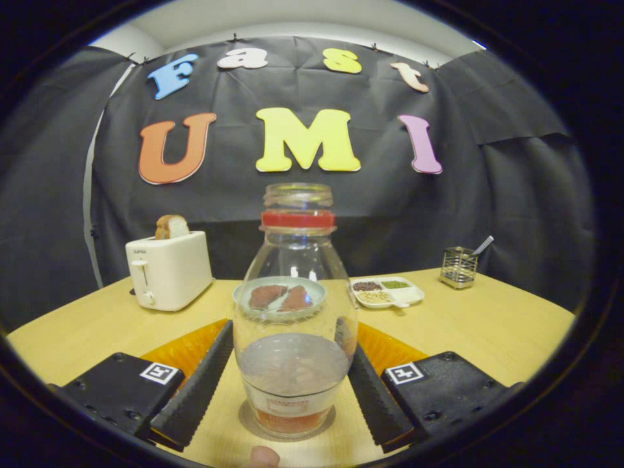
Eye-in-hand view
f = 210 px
The z-distance from the camera to the divided dish at column 387, row 292 is 43.6 cm.
In the comparison between pixel column 169, row 209 and the white toaster at column 167, row 269, the closer to the camera is the white toaster at column 167, row 269.
The camera depth at pixel column 227, row 195 is 60.1 cm.
From the lens, pixel column 119, row 181 is about 52.1 cm away.
Taking depth into account, pixel column 119, row 181 and the divided dish at column 387, row 292 are 95.4 cm apart.
Along the camera's viewing axis, pixel column 249, row 137 is 61.6 cm out.
Behind pixel column 195, row 247, at a greater camera distance, sits pixel column 424, row 125, by 29.4 cm.
Relative to the camera, pixel column 313, row 227 sits at a depth of 9.2 cm.
